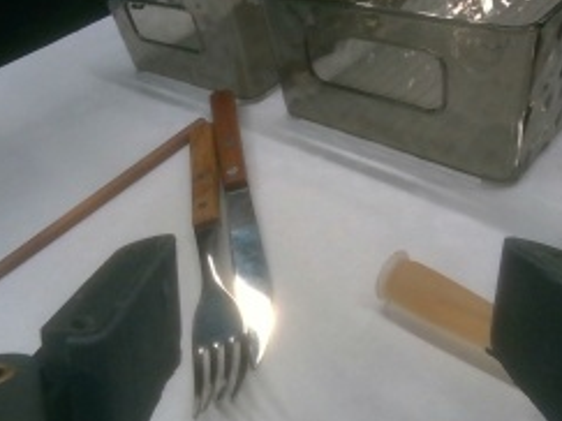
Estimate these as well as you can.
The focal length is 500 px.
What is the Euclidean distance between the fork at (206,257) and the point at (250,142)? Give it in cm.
approx. 10.1 cm
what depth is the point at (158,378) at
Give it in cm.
approx. 8.5 cm
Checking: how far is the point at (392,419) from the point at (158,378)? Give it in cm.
approx. 10.6 cm
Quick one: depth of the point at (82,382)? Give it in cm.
approx. 6.5 cm
